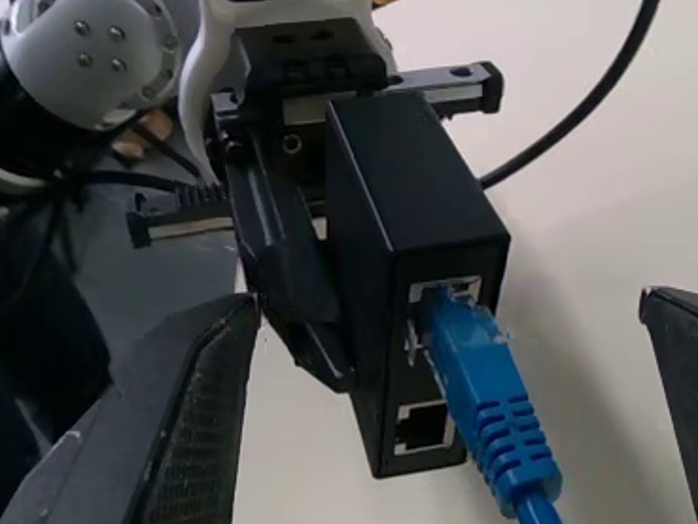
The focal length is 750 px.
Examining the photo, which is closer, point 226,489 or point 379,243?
point 226,489

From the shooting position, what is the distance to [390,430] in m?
0.14

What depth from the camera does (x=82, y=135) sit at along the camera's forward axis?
295 millimetres

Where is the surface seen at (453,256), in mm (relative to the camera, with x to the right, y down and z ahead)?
(17, -1, 118)

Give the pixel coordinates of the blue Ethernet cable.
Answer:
(507, 426)

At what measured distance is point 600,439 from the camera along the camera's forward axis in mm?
220

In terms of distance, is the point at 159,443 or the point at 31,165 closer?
the point at 159,443

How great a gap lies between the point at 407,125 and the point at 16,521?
97 mm

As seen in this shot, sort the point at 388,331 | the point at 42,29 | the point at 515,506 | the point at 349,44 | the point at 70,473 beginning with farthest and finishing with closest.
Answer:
the point at 42,29 → the point at 349,44 → the point at 388,331 → the point at 515,506 → the point at 70,473

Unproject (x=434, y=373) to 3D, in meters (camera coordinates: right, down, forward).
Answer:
(0.014, 0.019, 0.125)

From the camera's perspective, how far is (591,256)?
0.28 metres

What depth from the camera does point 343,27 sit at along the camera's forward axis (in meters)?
0.18

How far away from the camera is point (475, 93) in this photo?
21.2 centimetres

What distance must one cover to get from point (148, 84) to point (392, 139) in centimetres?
16.5

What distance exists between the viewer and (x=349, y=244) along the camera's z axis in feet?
0.45

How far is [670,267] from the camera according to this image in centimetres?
25.7

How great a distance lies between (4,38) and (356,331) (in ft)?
0.66

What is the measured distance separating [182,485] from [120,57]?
0.23 meters
